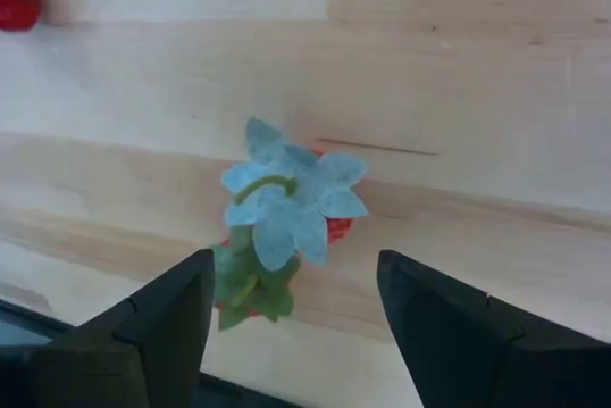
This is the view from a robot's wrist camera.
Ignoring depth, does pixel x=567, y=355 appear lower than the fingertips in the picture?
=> Yes.
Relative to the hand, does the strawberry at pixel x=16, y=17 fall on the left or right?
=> left
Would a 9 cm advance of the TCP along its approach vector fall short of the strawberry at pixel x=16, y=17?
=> No.
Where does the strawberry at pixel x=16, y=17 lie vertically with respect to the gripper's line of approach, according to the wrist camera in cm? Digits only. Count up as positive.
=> 7.1
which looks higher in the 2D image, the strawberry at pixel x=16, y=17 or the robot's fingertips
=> The strawberry at pixel x=16, y=17.
